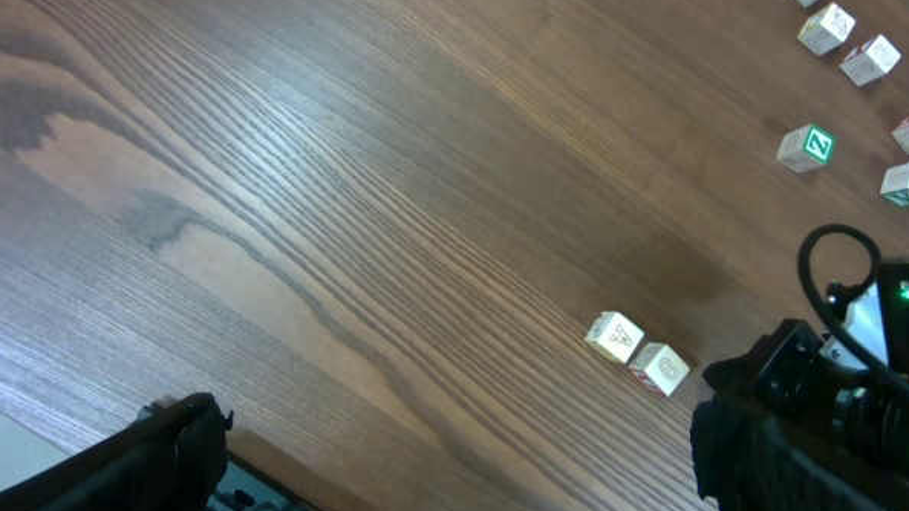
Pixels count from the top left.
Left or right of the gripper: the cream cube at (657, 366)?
right
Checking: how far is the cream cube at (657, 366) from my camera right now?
approximately 40 cm
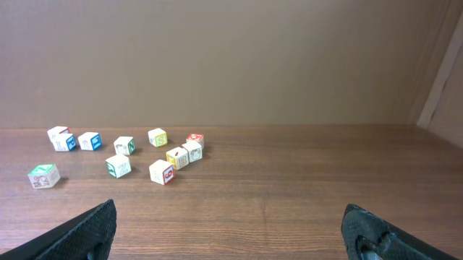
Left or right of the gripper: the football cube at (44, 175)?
left
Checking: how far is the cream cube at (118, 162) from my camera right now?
approximately 43 cm
